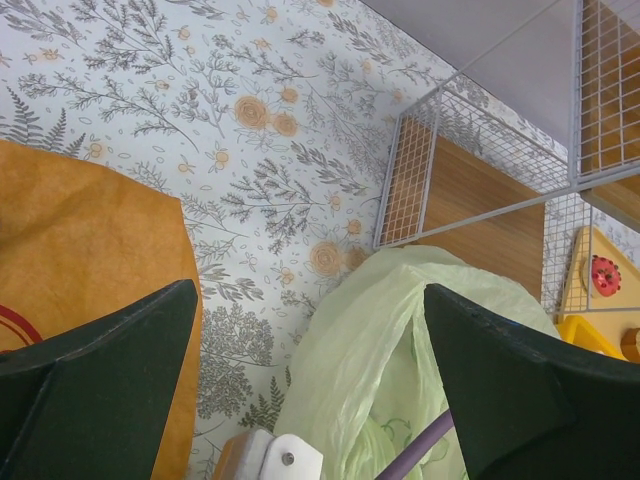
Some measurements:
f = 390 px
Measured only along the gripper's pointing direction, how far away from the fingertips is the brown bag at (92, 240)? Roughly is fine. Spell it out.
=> Nine centimetres.
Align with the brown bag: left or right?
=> Left.
